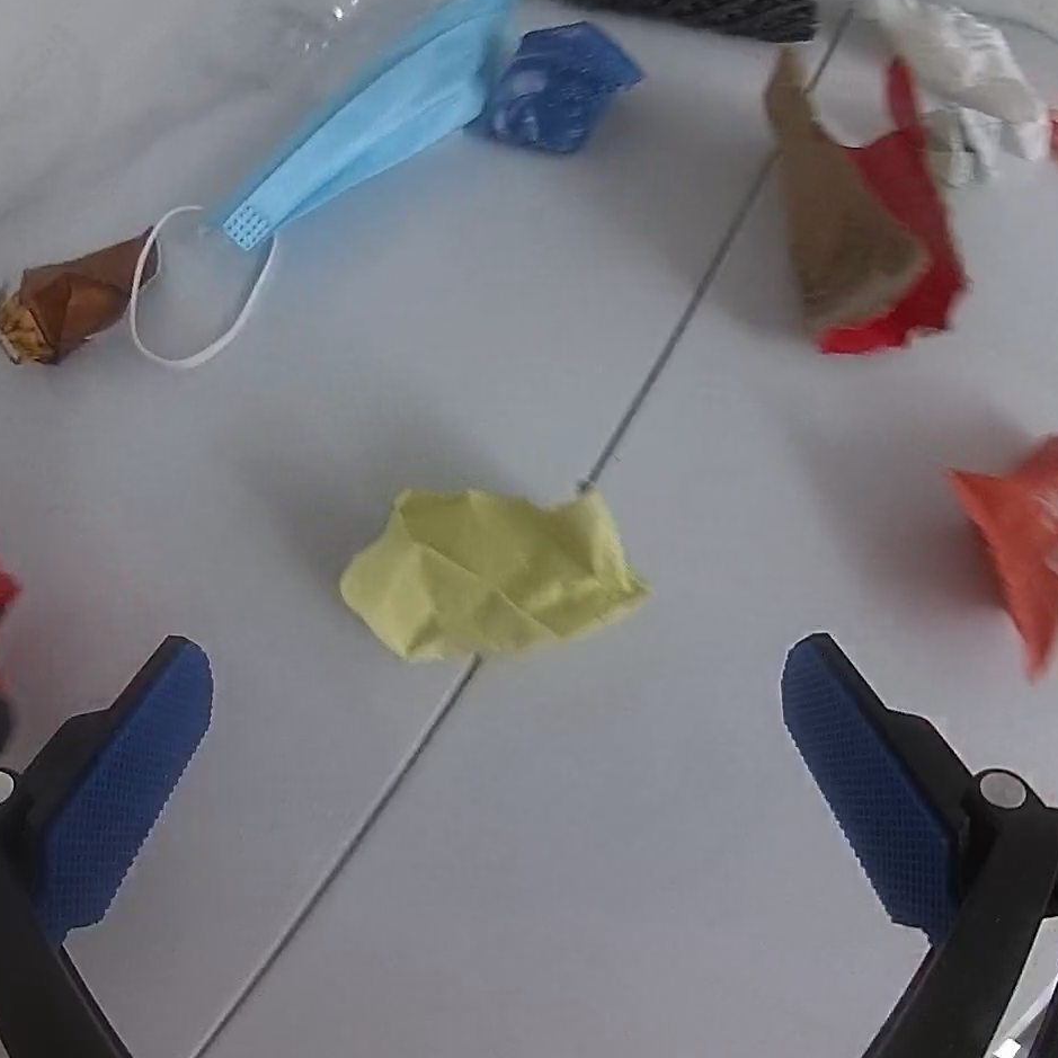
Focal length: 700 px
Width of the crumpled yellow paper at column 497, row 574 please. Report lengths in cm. 3.7cm
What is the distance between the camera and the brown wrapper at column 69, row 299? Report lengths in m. 0.193m
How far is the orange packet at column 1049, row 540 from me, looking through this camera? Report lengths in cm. 13.2cm
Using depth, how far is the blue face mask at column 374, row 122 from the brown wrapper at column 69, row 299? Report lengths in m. 0.114m
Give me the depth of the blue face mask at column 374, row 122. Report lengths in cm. 19.3cm
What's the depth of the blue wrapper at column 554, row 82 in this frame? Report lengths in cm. 20.1cm
